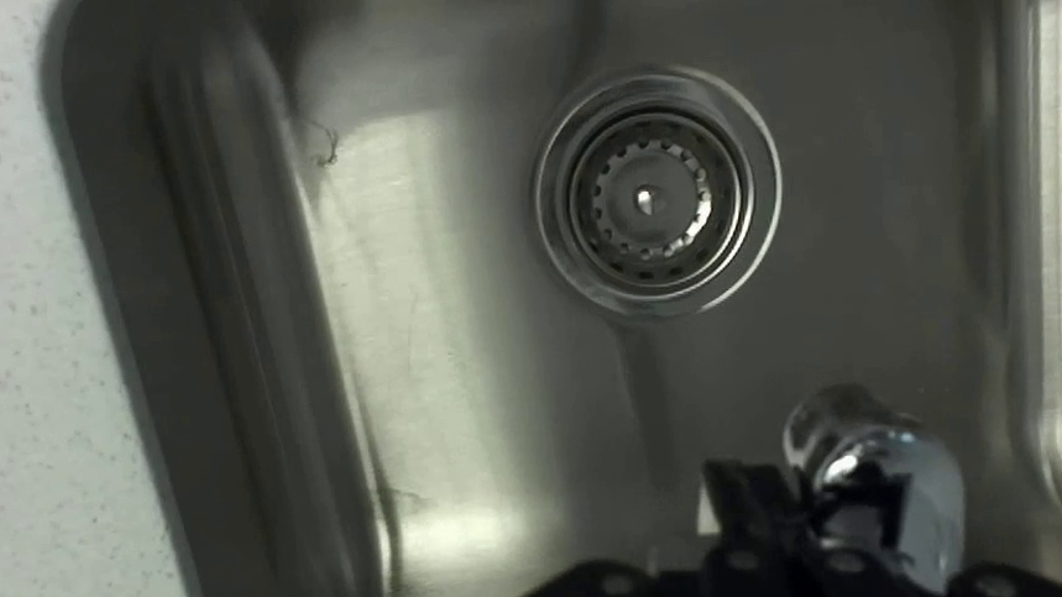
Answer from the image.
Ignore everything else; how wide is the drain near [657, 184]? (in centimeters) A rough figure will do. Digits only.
12
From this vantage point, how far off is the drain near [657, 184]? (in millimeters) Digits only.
441
